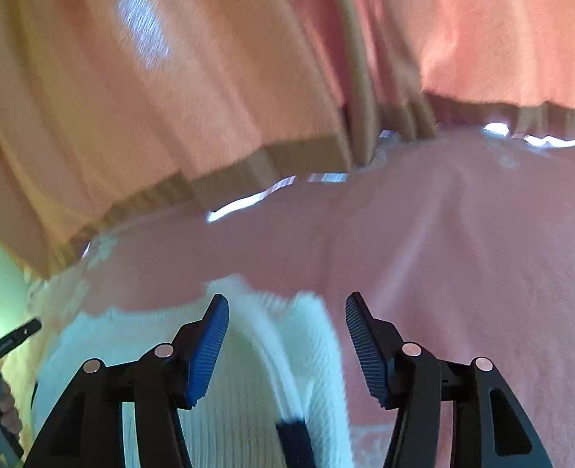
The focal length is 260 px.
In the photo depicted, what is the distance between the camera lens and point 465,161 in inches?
10.95

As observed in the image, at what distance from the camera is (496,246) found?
194 mm

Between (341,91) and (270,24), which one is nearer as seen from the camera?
(270,24)

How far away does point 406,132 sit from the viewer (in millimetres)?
352

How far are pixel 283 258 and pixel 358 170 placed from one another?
168 mm

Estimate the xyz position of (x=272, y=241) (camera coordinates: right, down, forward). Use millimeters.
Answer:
(-19, 9, 319)

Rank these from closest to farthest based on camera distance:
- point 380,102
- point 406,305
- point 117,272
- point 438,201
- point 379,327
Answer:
1. point 379,327
2. point 406,305
3. point 438,201
4. point 380,102
5. point 117,272

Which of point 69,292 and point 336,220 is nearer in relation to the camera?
point 336,220

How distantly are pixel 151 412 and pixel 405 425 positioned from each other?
6.5 centimetres

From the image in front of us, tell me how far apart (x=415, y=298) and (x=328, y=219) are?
0.143 m

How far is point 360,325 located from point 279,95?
0.299 m

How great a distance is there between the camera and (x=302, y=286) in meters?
0.252

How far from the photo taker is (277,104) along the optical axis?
31.2 centimetres

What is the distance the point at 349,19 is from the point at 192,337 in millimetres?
334

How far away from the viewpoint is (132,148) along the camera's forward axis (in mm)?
394

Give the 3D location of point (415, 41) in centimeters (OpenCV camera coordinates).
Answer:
(18.3, -27.2, 25.9)

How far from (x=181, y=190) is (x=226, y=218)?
15.0 centimetres

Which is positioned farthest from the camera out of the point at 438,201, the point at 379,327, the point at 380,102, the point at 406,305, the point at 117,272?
the point at 117,272

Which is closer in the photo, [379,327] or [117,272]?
[379,327]

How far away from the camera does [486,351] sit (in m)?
0.140

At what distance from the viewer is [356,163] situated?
1.189ft

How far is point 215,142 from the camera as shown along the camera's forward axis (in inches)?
13.60

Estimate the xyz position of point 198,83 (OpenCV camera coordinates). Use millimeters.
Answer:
(-117, -200, 288)
